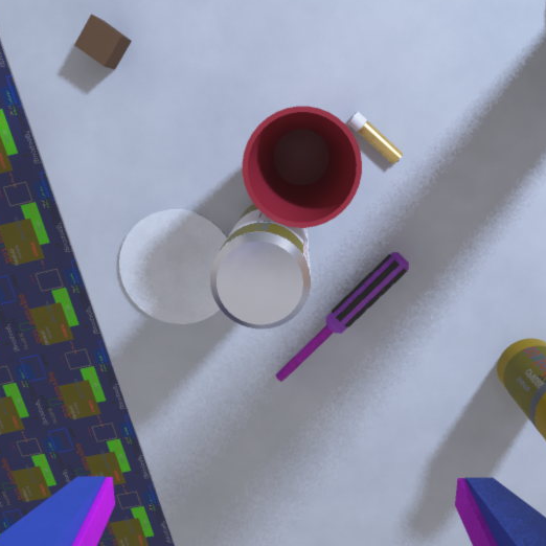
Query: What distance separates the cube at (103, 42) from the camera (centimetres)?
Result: Roughly 36.1 cm.
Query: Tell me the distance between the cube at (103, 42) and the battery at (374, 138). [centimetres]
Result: I'd say 19.2 cm.
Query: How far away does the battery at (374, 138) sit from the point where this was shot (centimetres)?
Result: It's about 38.1 cm away.
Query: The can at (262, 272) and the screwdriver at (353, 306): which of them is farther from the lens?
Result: The screwdriver, by depth.
